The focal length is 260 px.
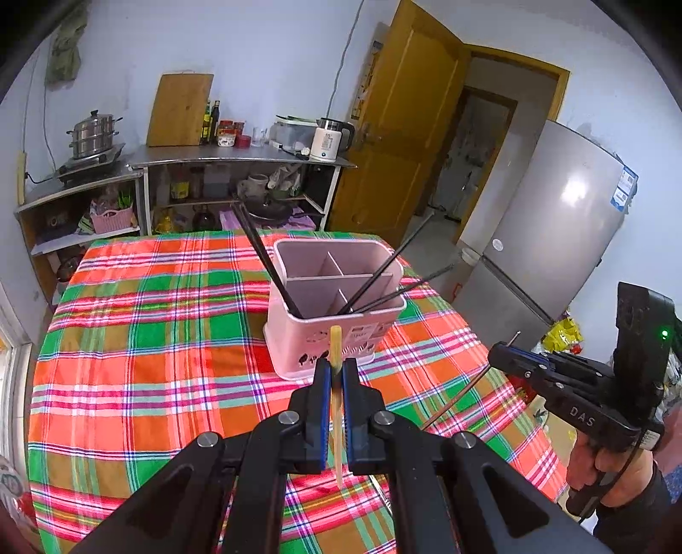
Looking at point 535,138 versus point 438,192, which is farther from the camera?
point 438,192

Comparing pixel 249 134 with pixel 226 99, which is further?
pixel 249 134

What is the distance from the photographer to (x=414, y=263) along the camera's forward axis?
2.257 metres

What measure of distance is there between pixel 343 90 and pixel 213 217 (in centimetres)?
123.6

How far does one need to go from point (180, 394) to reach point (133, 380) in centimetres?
6.7

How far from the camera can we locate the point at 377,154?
59.56 inches

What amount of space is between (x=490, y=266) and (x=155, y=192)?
5.811 ft

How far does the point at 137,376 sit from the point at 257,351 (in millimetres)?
166

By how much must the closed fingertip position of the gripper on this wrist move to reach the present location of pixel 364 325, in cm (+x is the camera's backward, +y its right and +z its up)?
(-16.6, 3.0, 0.4)

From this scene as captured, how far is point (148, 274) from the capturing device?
36.7 centimetres

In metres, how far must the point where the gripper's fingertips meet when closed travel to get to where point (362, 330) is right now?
0.176

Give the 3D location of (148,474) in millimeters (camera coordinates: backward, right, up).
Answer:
(-166, -192, -179)

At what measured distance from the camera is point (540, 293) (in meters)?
0.890

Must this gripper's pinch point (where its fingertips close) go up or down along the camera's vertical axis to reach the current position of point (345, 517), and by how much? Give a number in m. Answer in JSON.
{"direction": "down", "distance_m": 0.191}

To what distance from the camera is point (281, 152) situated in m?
1.251

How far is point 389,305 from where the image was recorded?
1.094ft

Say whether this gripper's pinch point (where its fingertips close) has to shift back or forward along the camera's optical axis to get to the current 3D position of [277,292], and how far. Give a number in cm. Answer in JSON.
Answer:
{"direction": "forward", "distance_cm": 15.1}

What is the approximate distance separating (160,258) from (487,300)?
1.268m

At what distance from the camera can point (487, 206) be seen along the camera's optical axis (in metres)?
2.523

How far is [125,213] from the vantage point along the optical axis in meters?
0.845

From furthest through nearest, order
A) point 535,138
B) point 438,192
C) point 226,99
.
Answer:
1. point 438,192
2. point 535,138
3. point 226,99

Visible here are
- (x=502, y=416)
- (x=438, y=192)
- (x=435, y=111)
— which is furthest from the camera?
(x=438, y=192)

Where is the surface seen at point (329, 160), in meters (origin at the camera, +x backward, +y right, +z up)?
(-1.268, -0.048, 0.734)

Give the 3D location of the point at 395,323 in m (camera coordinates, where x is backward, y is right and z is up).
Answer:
(-0.444, 0.099, -0.044)

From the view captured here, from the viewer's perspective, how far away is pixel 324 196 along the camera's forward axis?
60.22 inches

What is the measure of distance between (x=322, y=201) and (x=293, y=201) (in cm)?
21.2

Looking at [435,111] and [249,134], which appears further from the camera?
[435,111]
